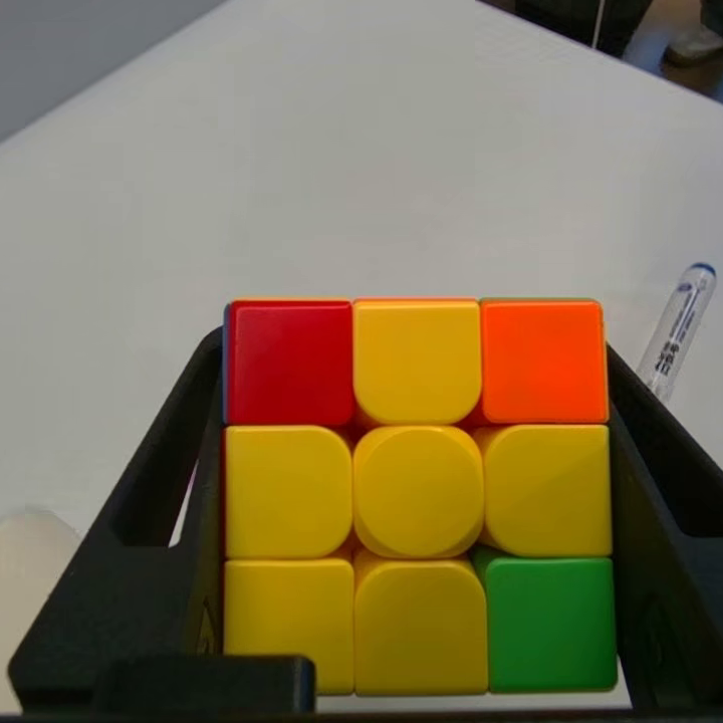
- estimated width of the cube: 19 mm.
- less depth (the cube vs the table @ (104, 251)): The cube.
